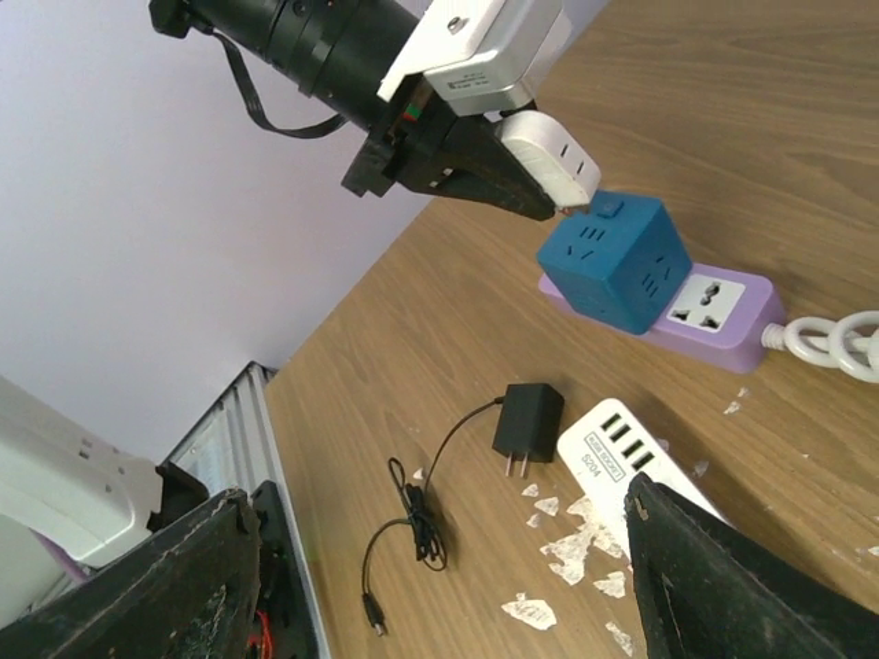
The white plug block @ column 536, row 137 is located 8 inches from the end effector's fingertips.
Along where the gripper points, the separation between its tips and the adapter @ column 526, row 435 is 8 inches.
Lining my fingers up with the white power strip @ column 606, row 446 takes a sideways move of 4 inches to the right.
Ignoring sideways offset, the white power strip @ column 606, row 446 is ahead of the fingertips along the approach axis by 7 inches.
Relative to the jaws, the side-to-side position of the adapter @ column 526, row 435 is 2 inches to the right.
